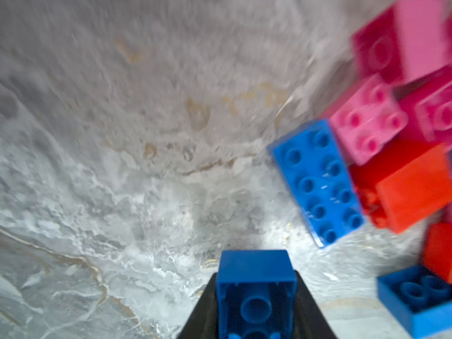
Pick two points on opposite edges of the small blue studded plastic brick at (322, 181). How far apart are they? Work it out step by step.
Physical span ≈ 3.0 cm
Endpoints: (294, 196), (346, 170)
Span in pixels = √((346 − 294)² + (196 − 170)²) = 58 px
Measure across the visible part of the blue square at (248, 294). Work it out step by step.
Physical span ≈ 3.1 cm
Endpoints: (217, 294), (295, 294)
Span in pixels = 295 − 217 = 78 px
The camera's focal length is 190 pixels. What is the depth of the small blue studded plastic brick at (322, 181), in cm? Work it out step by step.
Distance from the camera = focal length × physical span / span in pixels = 190 × 3.0 / 58 = 9.8 cm
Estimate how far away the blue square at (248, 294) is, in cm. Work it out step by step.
Distance from the camera = focal length × physical span / span in pixels = 190 × 3.1 / 78 = 7.6 cm
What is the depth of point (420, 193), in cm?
9.9
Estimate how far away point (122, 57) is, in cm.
9.7
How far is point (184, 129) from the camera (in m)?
0.11
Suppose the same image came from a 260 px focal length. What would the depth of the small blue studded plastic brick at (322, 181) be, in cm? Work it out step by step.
Distance from the camera = focal length × physical span / span in pixels = 260 × 3.0 / 58 = 13.4 cm
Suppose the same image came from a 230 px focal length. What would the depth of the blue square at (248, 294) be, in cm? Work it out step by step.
Distance from the camera = focal length × physical span / span in pixels = 230 × 3.1 / 78 = 9.1 cm
